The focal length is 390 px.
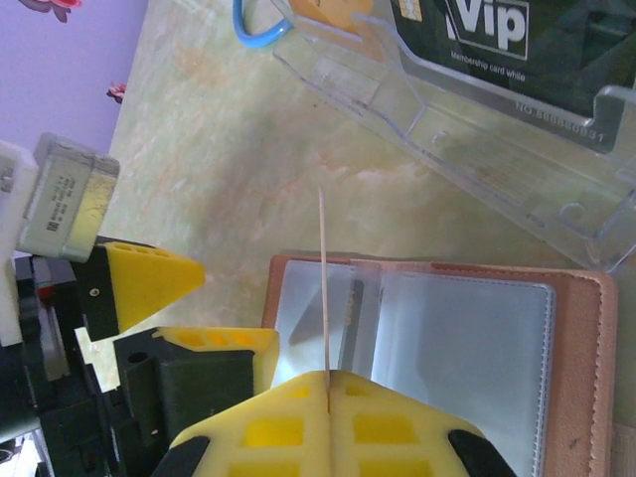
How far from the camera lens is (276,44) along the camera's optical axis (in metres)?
0.291

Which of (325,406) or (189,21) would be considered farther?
(189,21)

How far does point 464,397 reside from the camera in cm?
13.2

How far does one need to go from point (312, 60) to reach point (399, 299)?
17.4 centimetres

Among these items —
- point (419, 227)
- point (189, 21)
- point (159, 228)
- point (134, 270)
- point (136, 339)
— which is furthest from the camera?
point (189, 21)

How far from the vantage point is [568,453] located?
0.109m

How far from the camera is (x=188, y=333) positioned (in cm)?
15.3

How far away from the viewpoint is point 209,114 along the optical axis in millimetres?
350

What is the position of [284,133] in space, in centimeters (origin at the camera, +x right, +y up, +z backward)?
(-2.4, 7.0, -25.6)

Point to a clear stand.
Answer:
(478, 129)

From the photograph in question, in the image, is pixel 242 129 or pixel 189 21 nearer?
pixel 242 129

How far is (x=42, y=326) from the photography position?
0.148m

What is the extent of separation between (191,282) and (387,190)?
15.0cm

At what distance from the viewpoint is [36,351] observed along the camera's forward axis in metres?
0.136

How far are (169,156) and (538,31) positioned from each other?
0.372m

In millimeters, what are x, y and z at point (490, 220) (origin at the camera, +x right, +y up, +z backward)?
(63, 7, -144)

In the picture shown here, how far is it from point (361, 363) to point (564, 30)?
0.130m

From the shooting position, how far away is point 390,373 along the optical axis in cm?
15.2
